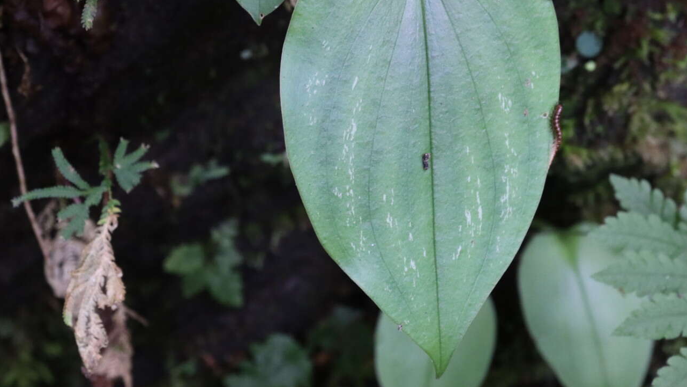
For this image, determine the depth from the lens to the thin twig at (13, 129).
232mm.
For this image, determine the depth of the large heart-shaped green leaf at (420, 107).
173mm.
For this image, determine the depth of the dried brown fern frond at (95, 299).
196mm.
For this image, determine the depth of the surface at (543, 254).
253mm.
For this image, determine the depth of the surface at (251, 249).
296mm.
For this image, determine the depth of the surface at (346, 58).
170mm.
